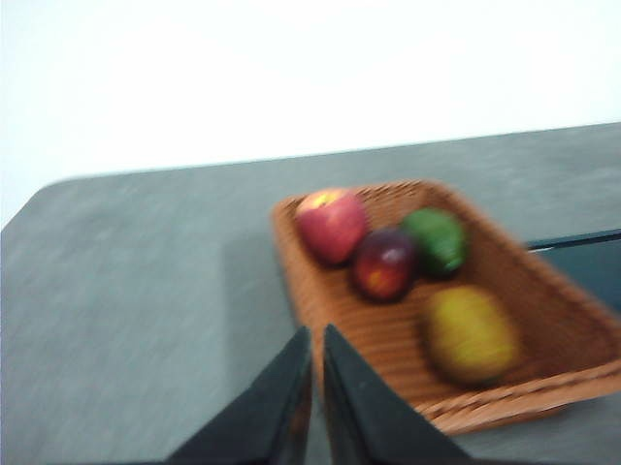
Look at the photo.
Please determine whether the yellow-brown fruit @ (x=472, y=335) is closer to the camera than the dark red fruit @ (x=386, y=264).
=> Yes.
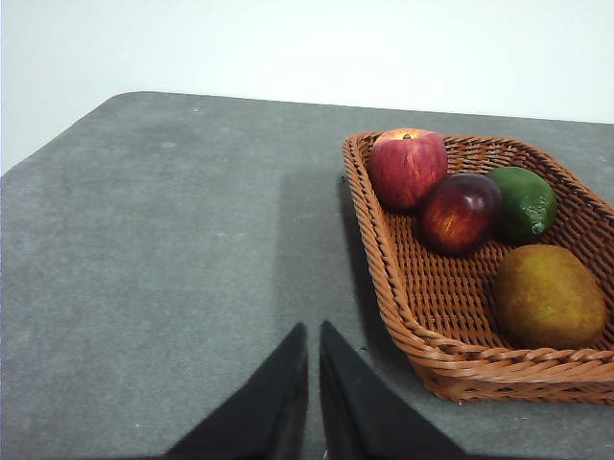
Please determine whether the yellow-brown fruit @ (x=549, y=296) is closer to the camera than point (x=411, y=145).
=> Yes.
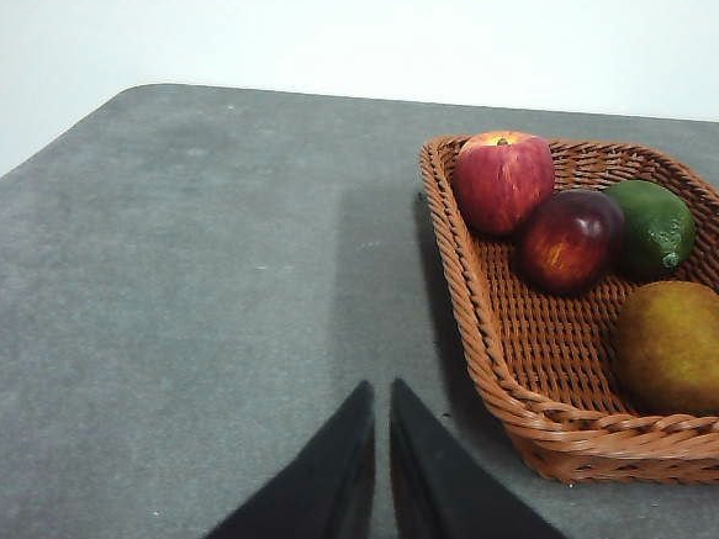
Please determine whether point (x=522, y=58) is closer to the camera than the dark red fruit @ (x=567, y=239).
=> No.
